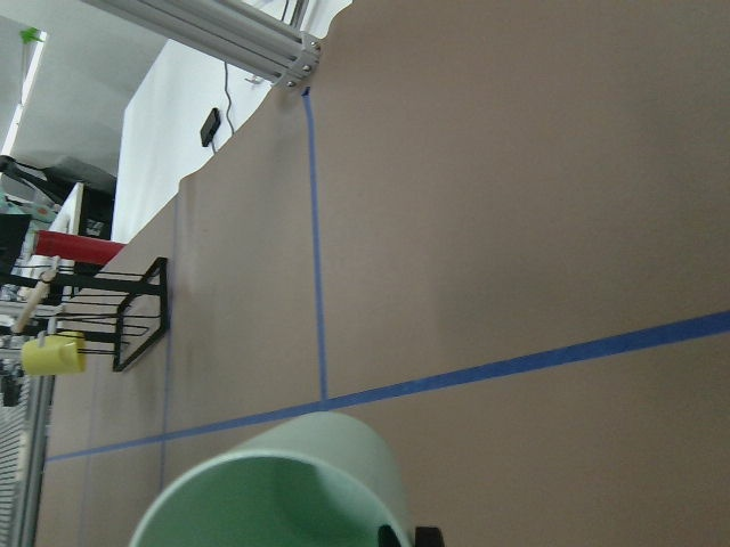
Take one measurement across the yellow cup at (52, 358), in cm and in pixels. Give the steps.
Physical size ≈ 6.4 cm
Opposite edges: (51, 335), (54, 374)
Apparent size = √((54 - 51)² + (374 - 335)²) = 39 px
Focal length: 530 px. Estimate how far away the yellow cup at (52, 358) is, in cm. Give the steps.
Depth = focal length · physical size / apparent size = 530 · 6.4 / 39 = 87.0 cm
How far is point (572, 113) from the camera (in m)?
0.343
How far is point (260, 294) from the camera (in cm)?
62.6
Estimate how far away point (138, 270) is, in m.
1.003
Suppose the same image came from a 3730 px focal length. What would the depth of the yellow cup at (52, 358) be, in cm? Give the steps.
Depth = focal length · physical size / apparent size = 3730 · 6.4 / 39 = 612.1 cm
